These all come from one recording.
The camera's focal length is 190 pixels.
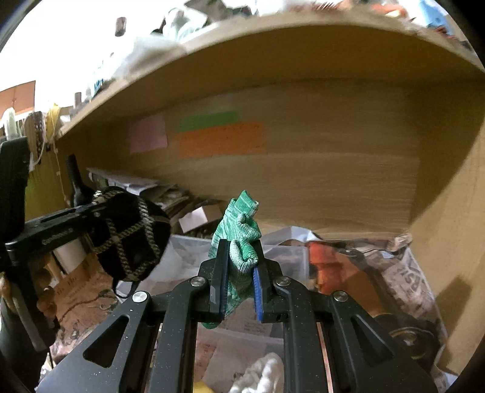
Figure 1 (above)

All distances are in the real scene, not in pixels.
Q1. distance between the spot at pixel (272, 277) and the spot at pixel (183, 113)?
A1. 39.2 cm.

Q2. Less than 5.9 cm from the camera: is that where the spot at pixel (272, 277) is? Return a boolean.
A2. False

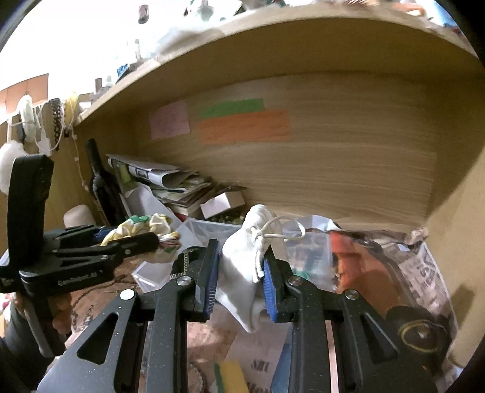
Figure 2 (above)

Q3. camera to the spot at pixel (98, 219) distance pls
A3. 39.0 cm.

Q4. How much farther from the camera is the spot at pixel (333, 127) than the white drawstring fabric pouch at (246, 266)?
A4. 18.4 cm.

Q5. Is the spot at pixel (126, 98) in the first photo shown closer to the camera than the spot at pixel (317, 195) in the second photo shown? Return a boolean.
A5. True

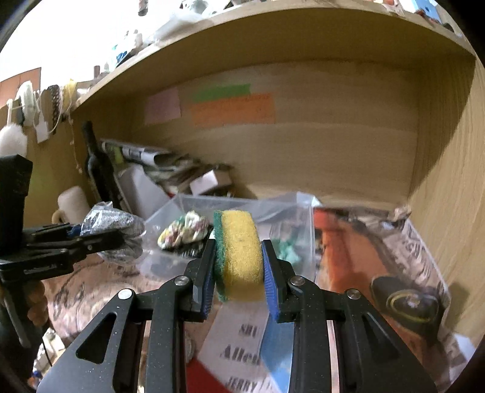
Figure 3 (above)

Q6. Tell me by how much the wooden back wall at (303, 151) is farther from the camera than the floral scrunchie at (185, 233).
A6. 9.6 cm.

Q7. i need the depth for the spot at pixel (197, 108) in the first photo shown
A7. 35.4 cm.

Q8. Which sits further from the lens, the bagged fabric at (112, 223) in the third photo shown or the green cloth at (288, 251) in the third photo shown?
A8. The green cloth.

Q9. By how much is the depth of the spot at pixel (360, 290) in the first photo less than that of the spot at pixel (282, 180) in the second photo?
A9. 14.4 cm.

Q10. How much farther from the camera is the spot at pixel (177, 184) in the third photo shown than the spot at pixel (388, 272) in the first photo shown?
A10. 15.2 cm.

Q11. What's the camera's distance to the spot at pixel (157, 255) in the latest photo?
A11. 21.8 cm.

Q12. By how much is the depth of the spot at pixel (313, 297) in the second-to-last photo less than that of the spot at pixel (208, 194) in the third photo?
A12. 35.9 cm.

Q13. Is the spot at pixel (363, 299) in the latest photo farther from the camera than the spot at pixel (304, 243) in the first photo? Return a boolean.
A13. False

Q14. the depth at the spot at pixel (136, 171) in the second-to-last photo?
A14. 37.1 cm.

